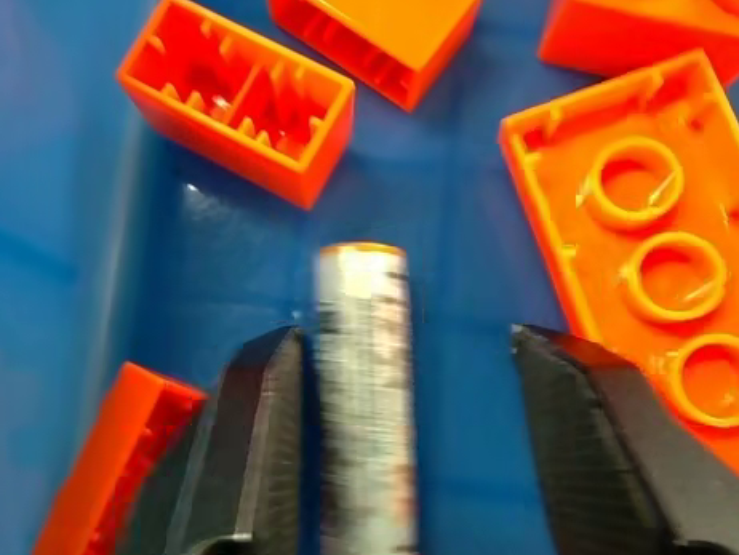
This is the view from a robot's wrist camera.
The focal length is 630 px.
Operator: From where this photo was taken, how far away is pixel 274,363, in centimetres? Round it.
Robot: approx. 8 cm
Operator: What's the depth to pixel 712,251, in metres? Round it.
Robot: approx. 0.10 m
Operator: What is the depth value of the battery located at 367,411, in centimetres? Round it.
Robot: approx. 10 cm
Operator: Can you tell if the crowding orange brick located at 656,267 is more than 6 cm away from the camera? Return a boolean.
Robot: true
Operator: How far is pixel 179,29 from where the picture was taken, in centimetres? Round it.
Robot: approx. 10 cm
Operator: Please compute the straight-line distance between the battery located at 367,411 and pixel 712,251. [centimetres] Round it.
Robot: approx. 6 cm
